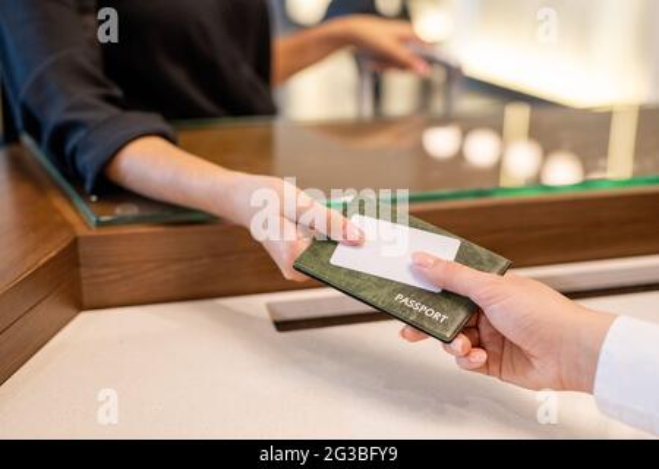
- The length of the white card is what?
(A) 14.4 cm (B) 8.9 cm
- B
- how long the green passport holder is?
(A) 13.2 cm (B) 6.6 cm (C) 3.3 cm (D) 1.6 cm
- A
